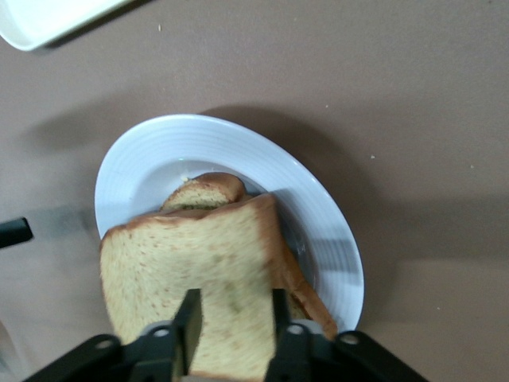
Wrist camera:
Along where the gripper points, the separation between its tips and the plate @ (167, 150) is 4.5 cm.
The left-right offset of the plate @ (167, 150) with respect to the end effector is 4.6 cm left.
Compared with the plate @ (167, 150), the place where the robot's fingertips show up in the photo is lower.
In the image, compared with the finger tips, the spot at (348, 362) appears lower.
